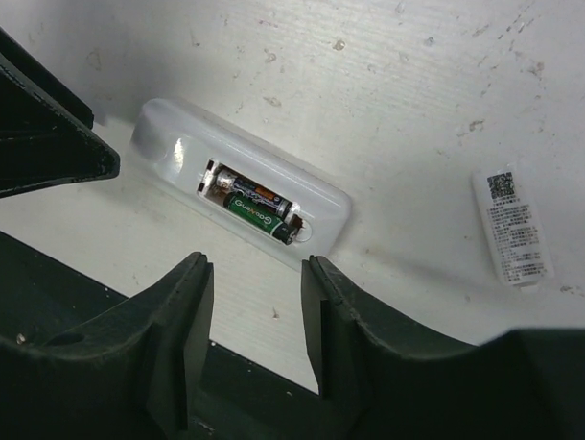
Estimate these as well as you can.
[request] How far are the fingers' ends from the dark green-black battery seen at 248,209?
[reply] The dark green-black battery seen at 248,209 sits 2.9 inches from the gripper's fingertips.
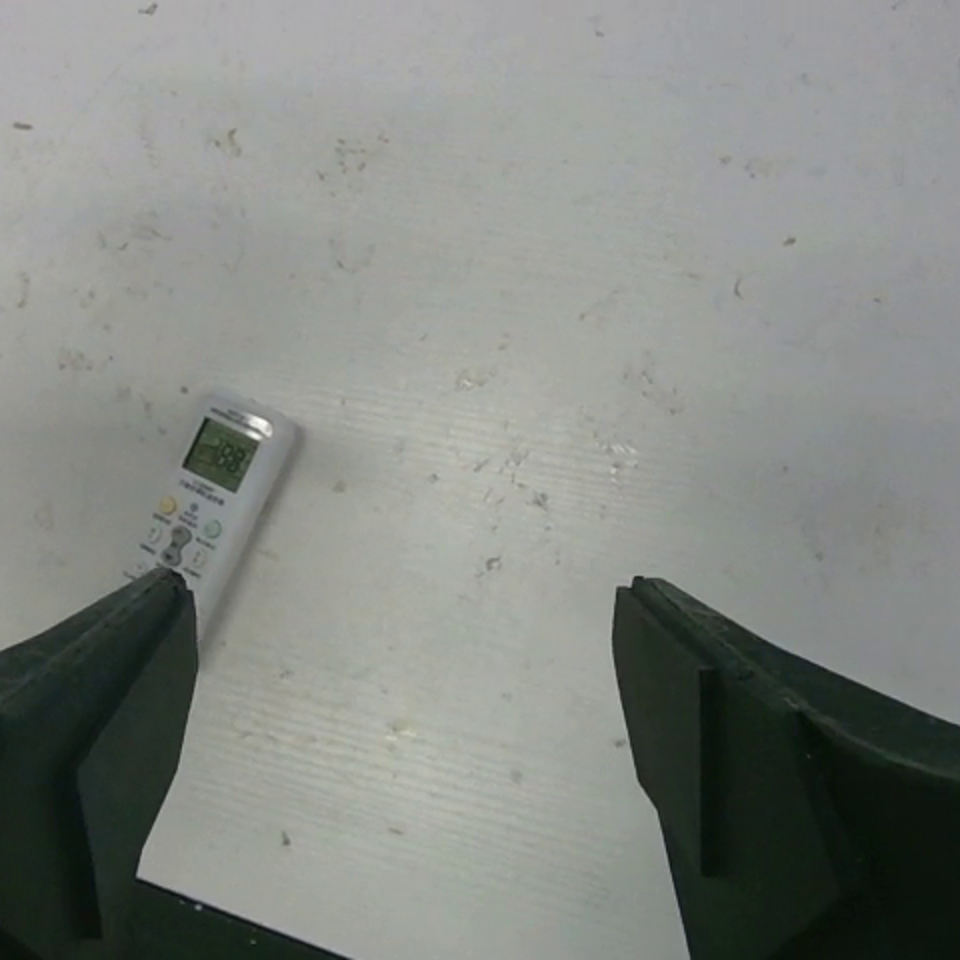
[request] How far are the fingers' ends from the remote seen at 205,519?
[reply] The remote seen at 205,519 sits 10.0 inches from the gripper's fingertips.
